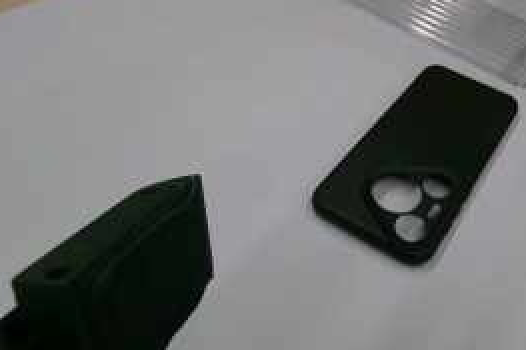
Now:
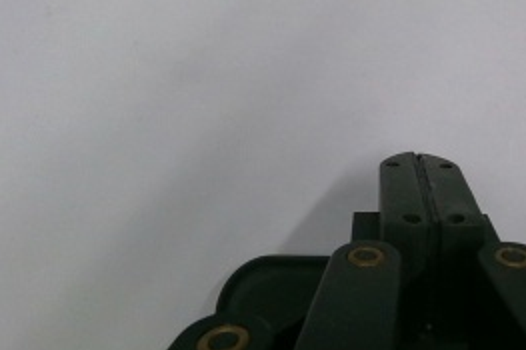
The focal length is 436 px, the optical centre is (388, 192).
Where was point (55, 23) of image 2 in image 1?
[272, 125]
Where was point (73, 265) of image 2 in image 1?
[275, 201]
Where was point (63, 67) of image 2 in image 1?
[274, 139]
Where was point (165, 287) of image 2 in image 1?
[309, 211]
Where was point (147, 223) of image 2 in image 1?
[303, 190]
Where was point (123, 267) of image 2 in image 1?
[293, 203]
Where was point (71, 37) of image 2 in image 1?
[278, 130]
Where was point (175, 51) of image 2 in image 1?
[316, 136]
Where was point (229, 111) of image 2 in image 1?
[336, 156]
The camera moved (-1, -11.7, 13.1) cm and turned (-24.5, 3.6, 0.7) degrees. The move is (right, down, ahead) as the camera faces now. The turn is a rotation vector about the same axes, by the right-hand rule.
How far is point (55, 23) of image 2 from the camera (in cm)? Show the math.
In image 1: (272, 125)
Lens distortion: small
Corrected for the turn = (272, 125) rotated by (24.5, -3.6, -0.7) degrees = (215, -96)
Disparity in x = 215 - 55 = 160 px
Pixels from centre = 215 - 388 = -173 px
Depth = (focal length · move right - pixels from centre · move ahead) / disparity = (436 · (-1) - (-173) · 13.1) / 160 = (-436 - (-2266.3)) / 160 = 1830.3 / 160 = 11.4 cm
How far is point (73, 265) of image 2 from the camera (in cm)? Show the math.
In image 1: (275, 201)
Lens distortion: small
Corrected for the turn = (275, 201) rotated by (24.5, -3.6, -0.7) degrees = (232, 4)
Disparity in y = 4 - 265 = -261 px
Pixels from centre = 4 - 192 = -188 px
Depth = (focal length · move down - pixels from centre · move ahead) / disparity = (436 · (-11.7) - (-188) · 13.1) / (-261) = (-5101.2 - (-2462.8)) / (-261) = -2638.4 / (-261) = 10.1 cm
